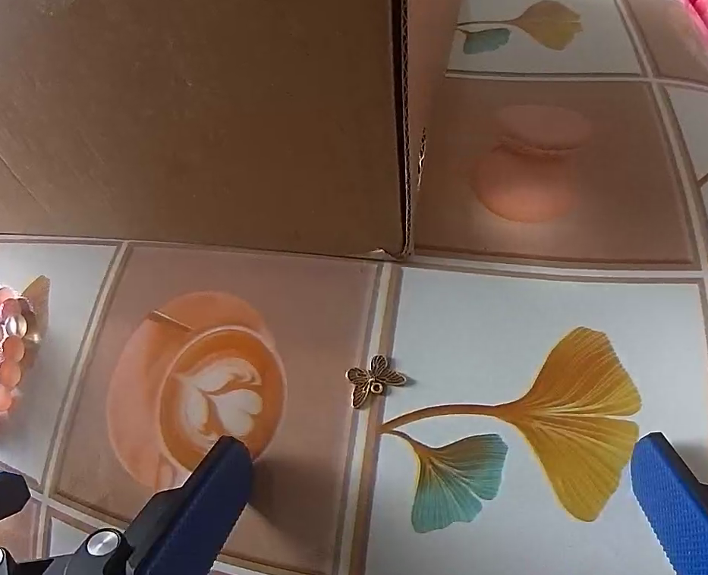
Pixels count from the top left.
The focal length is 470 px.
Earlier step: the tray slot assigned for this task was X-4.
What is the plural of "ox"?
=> Oxen
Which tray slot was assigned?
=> The assigned tray slot was X-4.
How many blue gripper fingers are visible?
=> Two
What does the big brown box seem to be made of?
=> It seems to be made of corrugated cardboard.
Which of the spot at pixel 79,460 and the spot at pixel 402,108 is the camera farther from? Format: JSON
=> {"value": "spot at pixel 79,460"}
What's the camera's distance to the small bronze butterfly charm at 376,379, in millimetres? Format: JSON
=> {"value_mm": 122}
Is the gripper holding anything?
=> No, there is nothing between the gripper's fingers.
